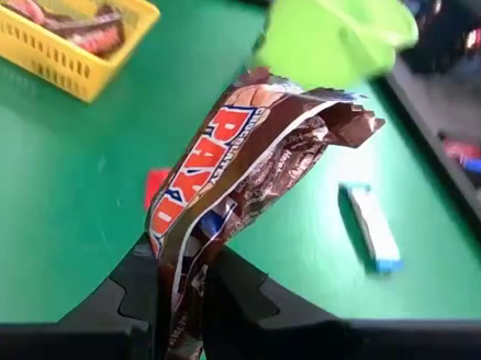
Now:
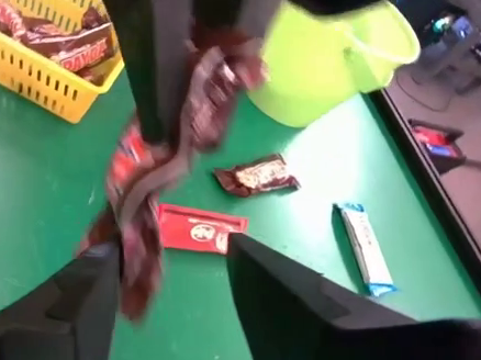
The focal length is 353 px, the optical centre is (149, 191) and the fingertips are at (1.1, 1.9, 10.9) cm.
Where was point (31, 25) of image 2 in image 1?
[51, 17]
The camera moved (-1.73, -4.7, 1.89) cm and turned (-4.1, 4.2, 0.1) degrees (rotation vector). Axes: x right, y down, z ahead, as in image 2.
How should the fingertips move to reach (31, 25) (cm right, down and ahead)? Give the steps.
In image 1: (51, 17)
Lens distortion: small
Without the rotation = (51, 17) rotated by (4.1, -4.2, -0.1) degrees = (18, -20)
Parallax in y = -20 − 25 = -45 px
Pixels from centre = -20 − 191 = -211 px
Depth = (focal length × move down − pixels from centre × move ahead) / parallax = (353 × (-4.7) − (-211) × 1.89) / (-45) = (-1659.1 − (-398.79)) / (-45) = -1260.31 / (-45) = 28.0 cm
Right of the camera ≈ -9.5 cm
Down from the camera ≈ -13.3 cm
Offset = (right, down, depth) − fingertips = (-9.5, -13.3, 28.0) − (1.1, 1.9, 10.9) = (-10.6, -15.2, 17.1) cm
Between the fingers? no
